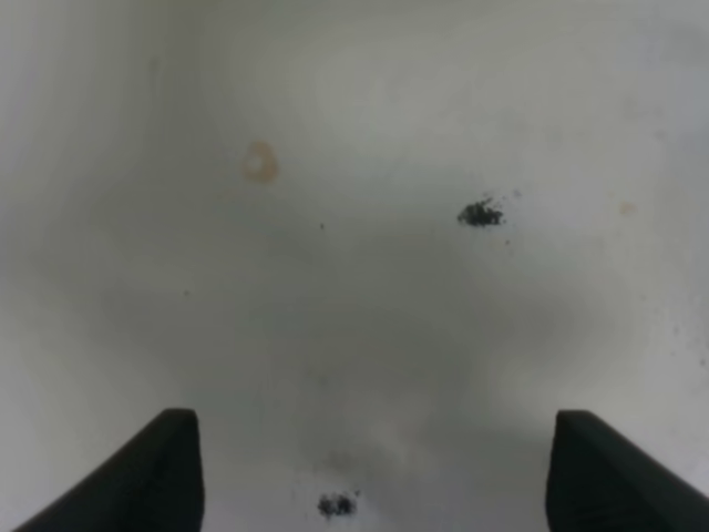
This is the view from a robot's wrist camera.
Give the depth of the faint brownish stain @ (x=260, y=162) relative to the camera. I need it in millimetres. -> 190 mm.
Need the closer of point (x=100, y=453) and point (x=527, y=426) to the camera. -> Point (x=527, y=426).
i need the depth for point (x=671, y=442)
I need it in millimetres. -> 167 mm.
